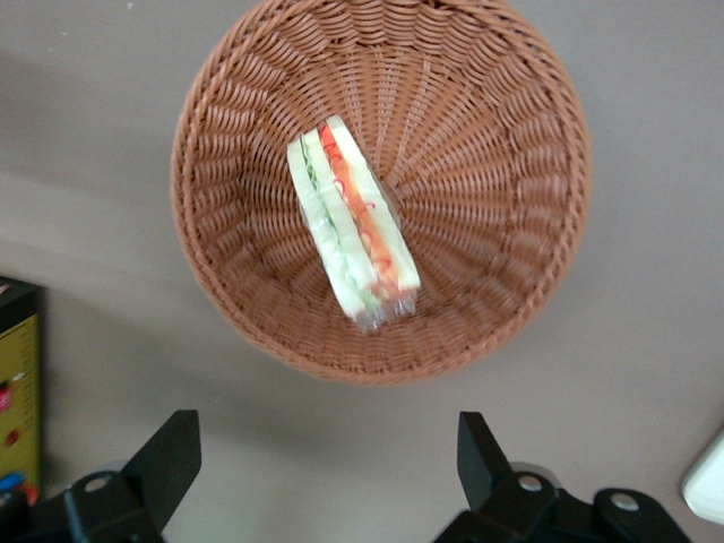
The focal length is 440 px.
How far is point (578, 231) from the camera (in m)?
0.313
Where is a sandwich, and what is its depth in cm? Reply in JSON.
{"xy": [353, 238], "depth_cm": 26.2}
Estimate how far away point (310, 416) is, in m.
0.443
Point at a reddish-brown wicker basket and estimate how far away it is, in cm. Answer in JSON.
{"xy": [509, 135], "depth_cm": 32.9}
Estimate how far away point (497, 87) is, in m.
0.310
